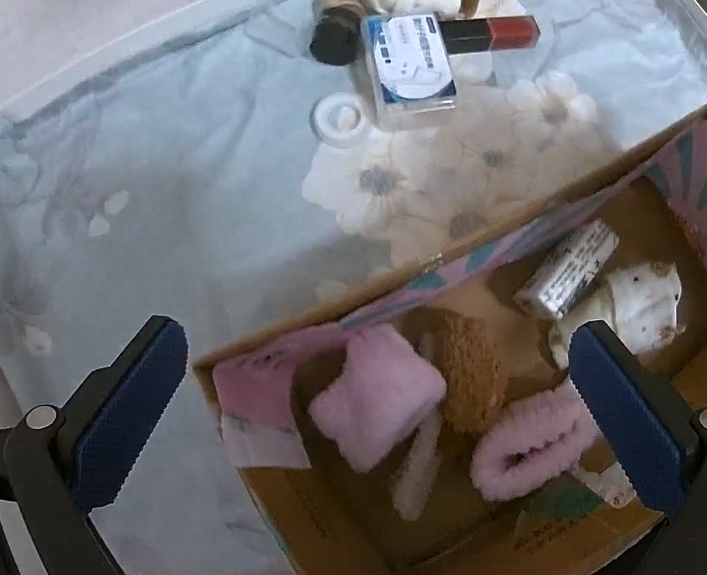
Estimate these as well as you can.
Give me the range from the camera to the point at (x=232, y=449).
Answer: About 18.0 centimetres from the camera.
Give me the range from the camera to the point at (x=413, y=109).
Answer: About 28.6 centimetres from the camera.
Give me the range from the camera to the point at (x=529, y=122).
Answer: About 30.5 centimetres from the camera.
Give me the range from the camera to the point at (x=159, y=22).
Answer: About 27.7 centimetres from the camera.
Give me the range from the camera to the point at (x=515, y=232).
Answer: About 21.3 centimetres from the camera.
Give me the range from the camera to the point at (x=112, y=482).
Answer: About 7.5 centimetres from the camera.
